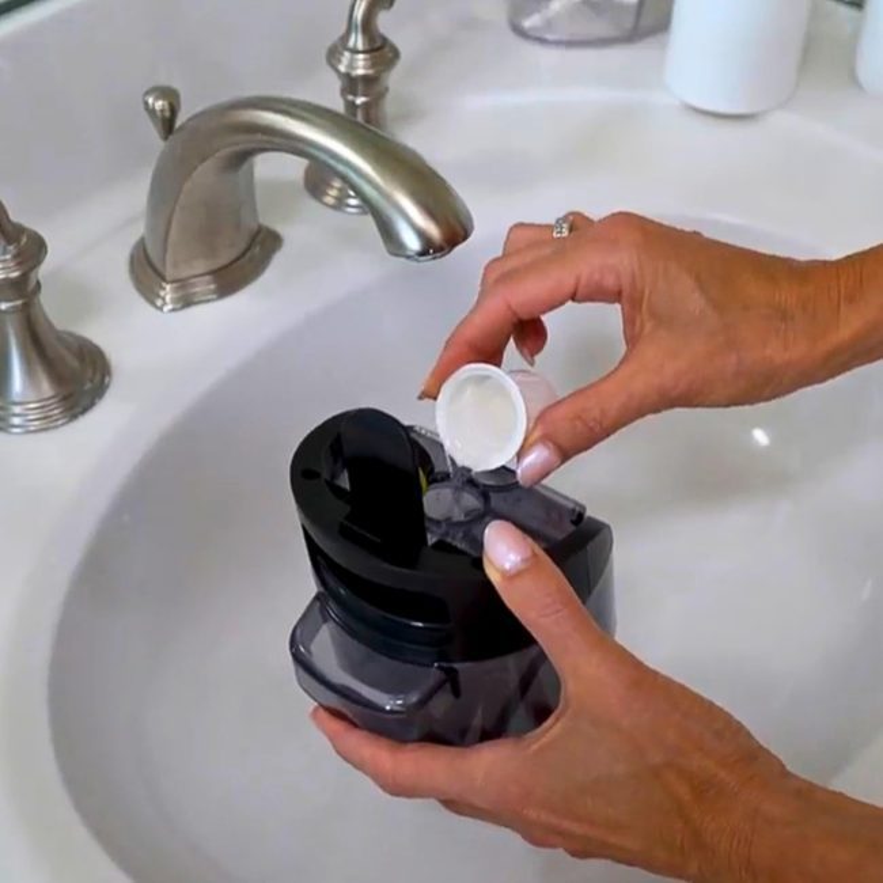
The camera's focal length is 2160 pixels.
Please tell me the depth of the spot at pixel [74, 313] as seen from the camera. ~37.3 in
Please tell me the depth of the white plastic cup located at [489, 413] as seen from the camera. ~32.3 in
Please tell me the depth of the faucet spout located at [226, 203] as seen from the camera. ~37.0 in
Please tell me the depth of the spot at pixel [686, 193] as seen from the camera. ~40.1 in
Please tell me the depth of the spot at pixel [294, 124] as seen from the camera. ~34.0 in
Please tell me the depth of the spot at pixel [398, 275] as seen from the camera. ~39.3 in
